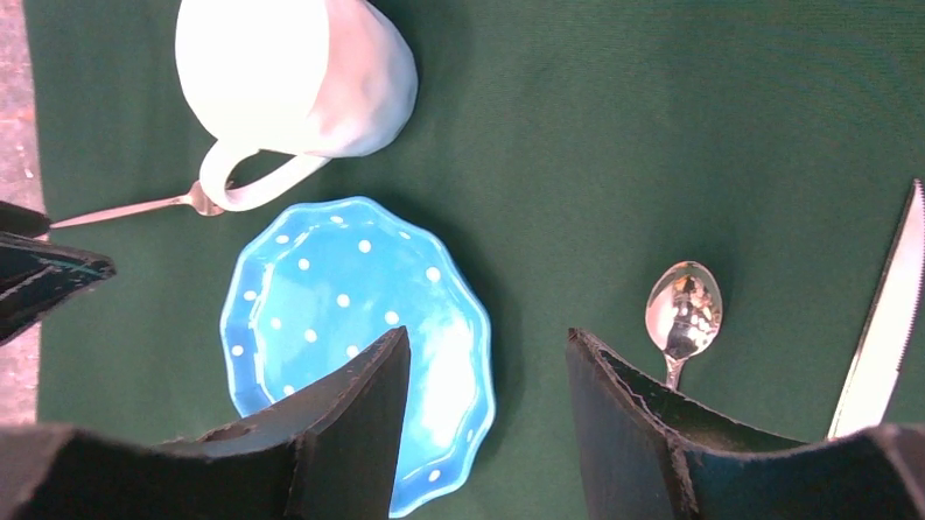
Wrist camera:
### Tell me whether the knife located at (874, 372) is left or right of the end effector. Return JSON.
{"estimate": "right"}

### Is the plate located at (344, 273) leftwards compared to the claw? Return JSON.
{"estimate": true}

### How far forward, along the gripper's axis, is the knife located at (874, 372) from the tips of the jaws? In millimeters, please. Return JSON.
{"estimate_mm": 31}

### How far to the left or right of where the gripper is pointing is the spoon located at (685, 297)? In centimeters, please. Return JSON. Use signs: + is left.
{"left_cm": -9.3}

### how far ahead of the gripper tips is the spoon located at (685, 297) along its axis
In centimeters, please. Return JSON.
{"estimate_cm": 6.3}

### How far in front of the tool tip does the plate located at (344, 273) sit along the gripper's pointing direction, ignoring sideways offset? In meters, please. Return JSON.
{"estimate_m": 0.121}

